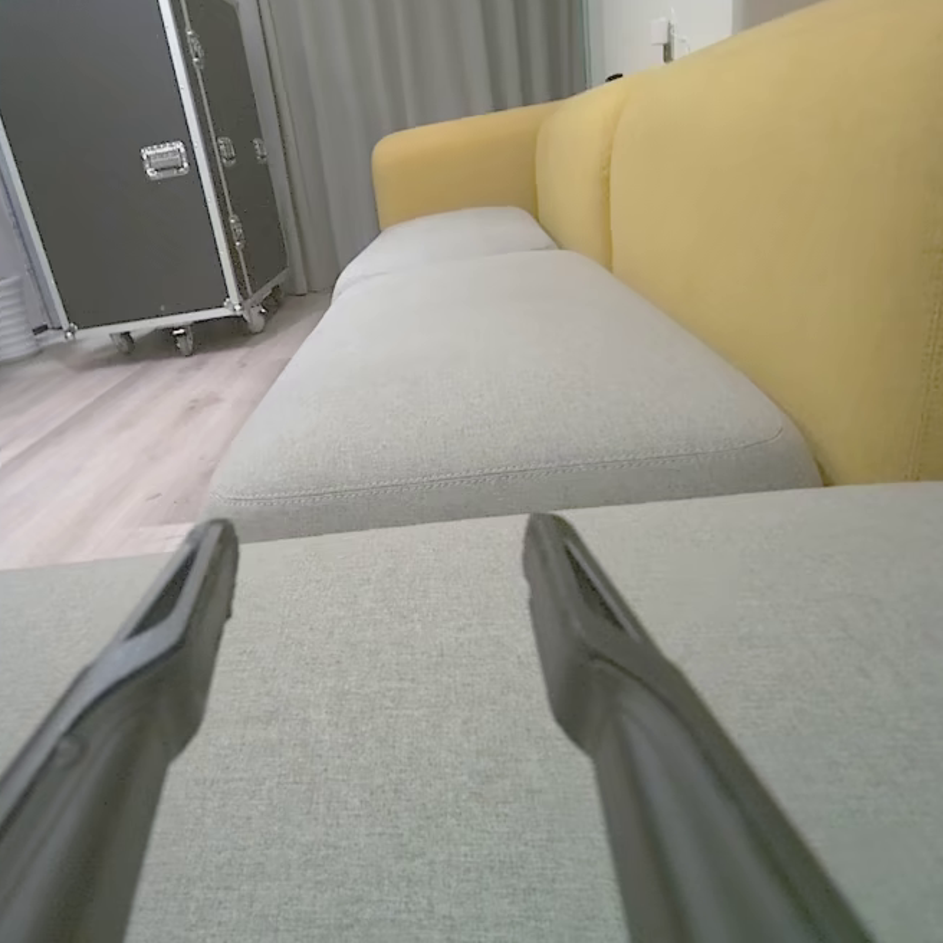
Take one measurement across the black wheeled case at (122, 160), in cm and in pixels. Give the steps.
True size ≈ 95.8 cm
Endpoints: (18, 189), (255, 125)
Size in pixels = sqrt((255 - 18)^2 + (189 - 125)^2) = 245 px
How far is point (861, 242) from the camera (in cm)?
53.4
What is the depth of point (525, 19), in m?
3.03
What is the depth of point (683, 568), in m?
0.37
